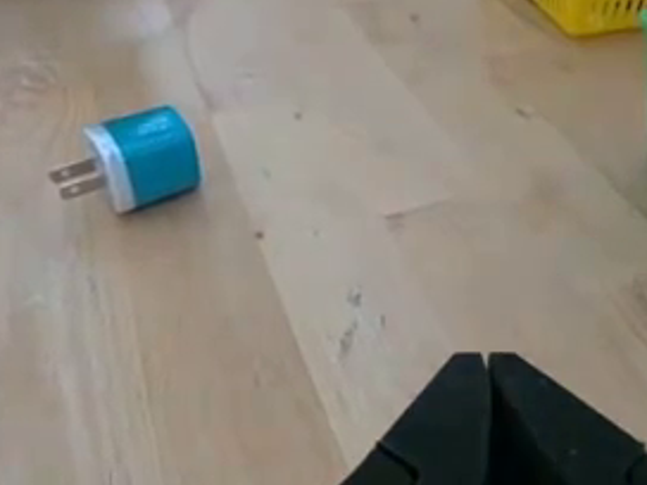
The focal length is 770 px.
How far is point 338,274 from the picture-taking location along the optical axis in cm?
27.2

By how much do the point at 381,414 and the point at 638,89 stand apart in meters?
0.227

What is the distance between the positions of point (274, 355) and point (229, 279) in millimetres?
41

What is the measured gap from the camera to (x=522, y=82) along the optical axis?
14.50 inches

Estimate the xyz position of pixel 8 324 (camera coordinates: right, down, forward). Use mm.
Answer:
(-101, 27, 263)

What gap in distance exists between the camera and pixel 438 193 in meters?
0.304

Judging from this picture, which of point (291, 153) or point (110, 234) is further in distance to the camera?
point (291, 153)

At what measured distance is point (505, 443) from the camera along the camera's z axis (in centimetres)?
8.4

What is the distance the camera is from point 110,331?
0.846ft

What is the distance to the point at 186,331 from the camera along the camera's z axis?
0.838ft

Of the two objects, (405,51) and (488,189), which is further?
(405,51)

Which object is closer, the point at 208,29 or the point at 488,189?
the point at 488,189

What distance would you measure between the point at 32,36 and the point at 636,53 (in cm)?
31.9

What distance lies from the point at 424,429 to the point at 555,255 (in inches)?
8.07

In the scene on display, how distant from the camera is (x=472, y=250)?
0.905ft

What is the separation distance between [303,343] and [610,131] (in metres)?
0.175

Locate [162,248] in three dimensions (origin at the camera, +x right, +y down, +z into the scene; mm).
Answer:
(-57, 2, 289)

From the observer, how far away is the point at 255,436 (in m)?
0.221

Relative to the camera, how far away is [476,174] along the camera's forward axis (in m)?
0.313

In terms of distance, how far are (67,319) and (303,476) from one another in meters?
0.102

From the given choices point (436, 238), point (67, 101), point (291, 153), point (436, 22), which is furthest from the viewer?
point (436, 22)

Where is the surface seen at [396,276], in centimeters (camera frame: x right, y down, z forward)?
(2.6, 1.2, 26.8)

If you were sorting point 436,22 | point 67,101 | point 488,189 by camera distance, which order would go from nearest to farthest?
point 488,189
point 67,101
point 436,22
